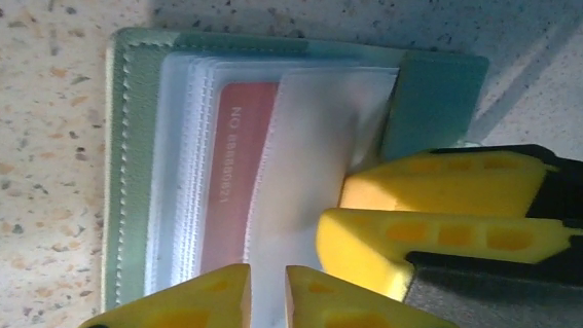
How far in front of the tool tip does the card holder at (126, 160) sit along the gripper's axis, ignoring sideways offset in cm? Digits only.
1.4
Side offset from my fingertips to the card holder at (126, 160) in cm? Digits only. Positive means left.
+3.3
What's the straight-line gap from fingertip to the red card at (232, 172) in cm? Digits only.
3.0
